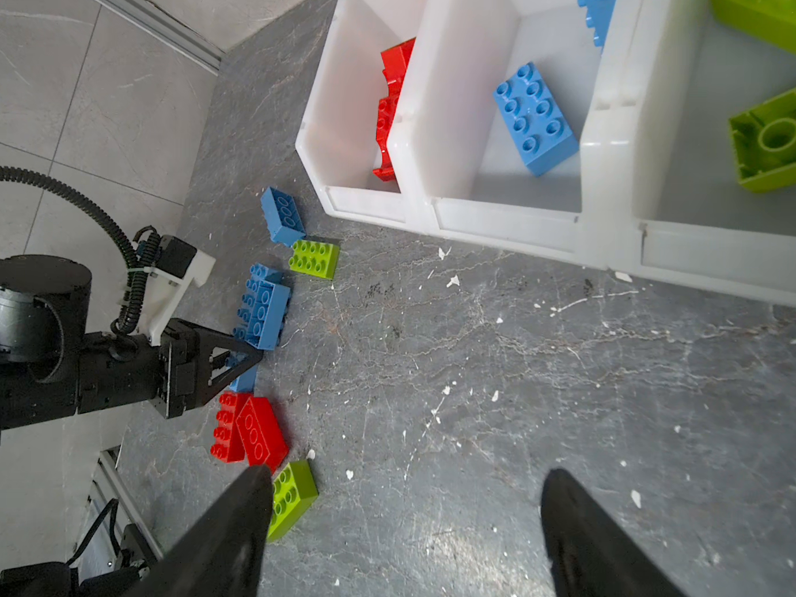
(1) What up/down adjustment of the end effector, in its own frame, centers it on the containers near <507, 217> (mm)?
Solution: 10 mm up
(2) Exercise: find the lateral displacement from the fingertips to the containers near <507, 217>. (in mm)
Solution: 59 mm to the right
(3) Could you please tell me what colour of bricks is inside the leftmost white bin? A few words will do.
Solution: Red bricks
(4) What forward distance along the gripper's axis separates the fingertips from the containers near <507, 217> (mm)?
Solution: about 146 mm
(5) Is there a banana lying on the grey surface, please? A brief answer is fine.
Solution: No, there isn't.
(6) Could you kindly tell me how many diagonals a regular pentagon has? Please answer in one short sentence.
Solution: A regular pentagon has five diagonals.
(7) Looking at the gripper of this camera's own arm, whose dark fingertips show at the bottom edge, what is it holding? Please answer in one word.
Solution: Nothing
